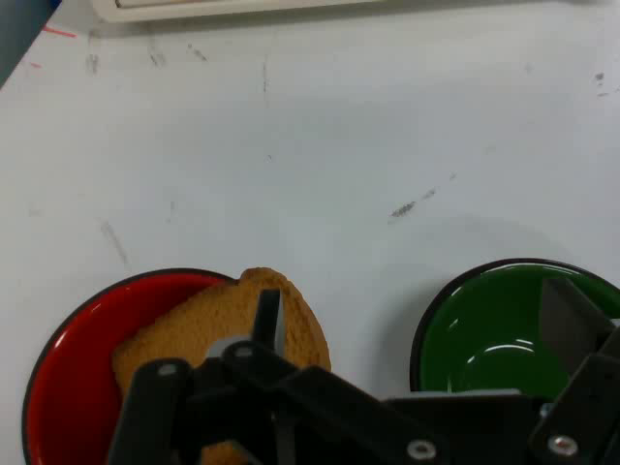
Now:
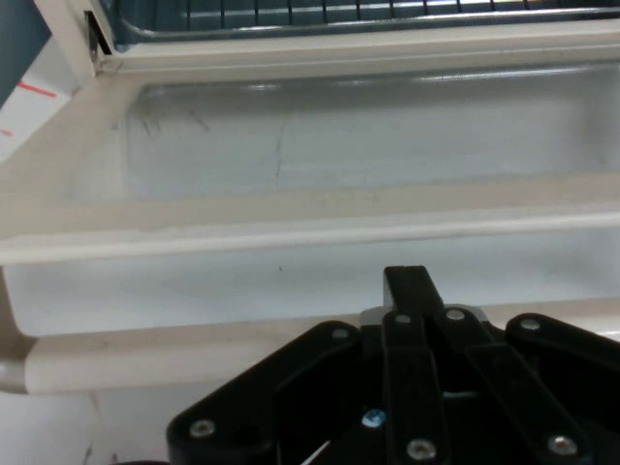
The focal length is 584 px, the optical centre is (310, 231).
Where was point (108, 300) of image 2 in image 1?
[130, 186]
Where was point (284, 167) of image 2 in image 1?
[270, 83]
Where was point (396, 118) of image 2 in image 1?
[361, 44]
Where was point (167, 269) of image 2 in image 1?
[177, 162]
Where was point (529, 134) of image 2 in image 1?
[469, 52]
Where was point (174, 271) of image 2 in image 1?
[184, 163]
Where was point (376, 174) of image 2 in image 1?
[346, 86]
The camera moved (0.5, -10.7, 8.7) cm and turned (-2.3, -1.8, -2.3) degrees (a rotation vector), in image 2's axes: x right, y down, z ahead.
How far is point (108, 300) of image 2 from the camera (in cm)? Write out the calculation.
In image 1: (130, 186)
Lens distortion: small
With the camera's turn undone = (130, 186) rotated by (2.3, 1.8, 2.3) degrees = (152, 156)
Disparity in y = 156 - 300 = -144 px
Pixels from centre = 156 - 231 = -75 px
Depth = (focal length * move down - pixels from centre * move ahead) / disparity = (584 * (-10.7) - (-75) * 8.7) / (-144) = (-6248.8 - (-652.5)) / (-144) = -5596.3 / (-144) = 38.9 cm
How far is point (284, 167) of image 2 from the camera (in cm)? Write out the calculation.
In image 1: (270, 83)
Lens distortion: small
With the camera's turn undone = (270, 83) rotated by (2.3, 1.8, 2.3) degrees = (295, 57)
Disparity in y = 57 - 167 = -110 px
Pixels from centre = 57 - 231 = -174 px
Depth = (focal length * move down - pixels from centre * move ahead) / disparity = (584 * (-10.7) - (-174) * 8.7) / (-110) = (-6248.8 - (-1513.8)) / (-110) = -4735 / (-110) = 43.0 cm
